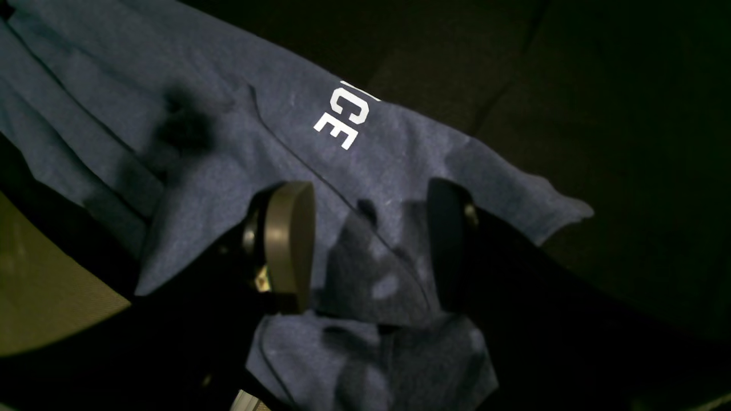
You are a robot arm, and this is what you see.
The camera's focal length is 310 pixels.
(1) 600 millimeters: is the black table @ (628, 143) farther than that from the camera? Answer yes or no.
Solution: No.
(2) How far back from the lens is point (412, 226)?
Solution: 179 millimeters.
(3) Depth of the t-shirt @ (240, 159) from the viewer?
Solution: 182 millimeters.
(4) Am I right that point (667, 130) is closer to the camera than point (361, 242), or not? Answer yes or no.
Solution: No.
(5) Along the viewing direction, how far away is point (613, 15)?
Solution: 277 millimeters.
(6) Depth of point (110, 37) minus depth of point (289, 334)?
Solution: 31 millimeters.
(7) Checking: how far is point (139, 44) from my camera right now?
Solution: 205 millimeters.
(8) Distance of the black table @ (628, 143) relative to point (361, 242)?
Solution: 243 millimeters.
